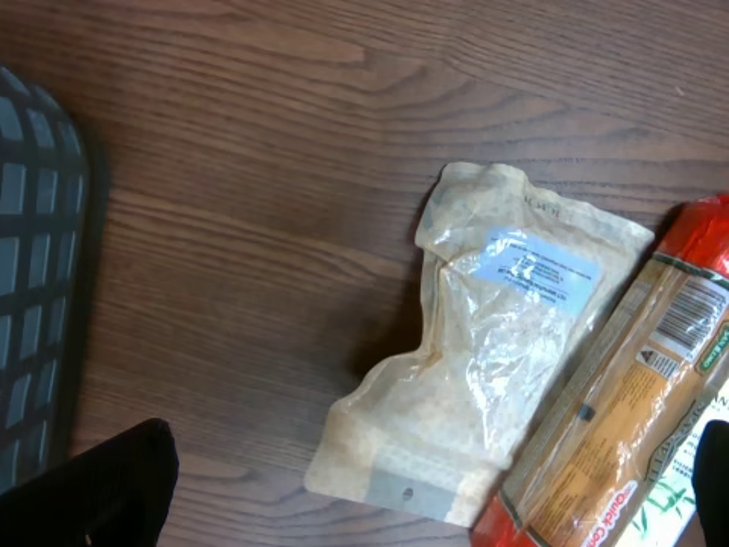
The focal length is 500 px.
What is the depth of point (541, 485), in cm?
29.5
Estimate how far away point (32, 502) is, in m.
0.065
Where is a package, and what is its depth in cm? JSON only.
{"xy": [532, 256], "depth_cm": 28.3}
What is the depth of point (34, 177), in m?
0.224
